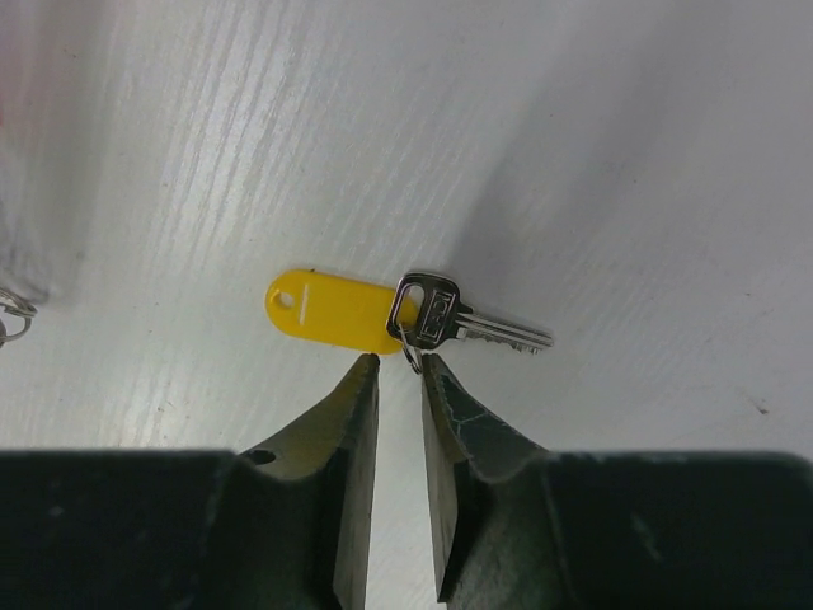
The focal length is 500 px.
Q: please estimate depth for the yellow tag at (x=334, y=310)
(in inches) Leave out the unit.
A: 6.2
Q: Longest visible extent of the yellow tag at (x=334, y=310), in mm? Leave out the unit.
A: 39
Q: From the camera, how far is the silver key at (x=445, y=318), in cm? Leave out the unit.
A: 15.6
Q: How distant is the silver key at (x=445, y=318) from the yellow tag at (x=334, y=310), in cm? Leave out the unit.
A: 3.5
